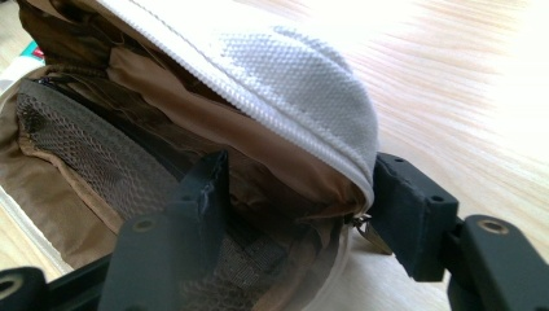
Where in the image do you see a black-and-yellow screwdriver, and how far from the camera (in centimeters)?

no black-and-yellow screwdriver visible

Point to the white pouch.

(285, 83)

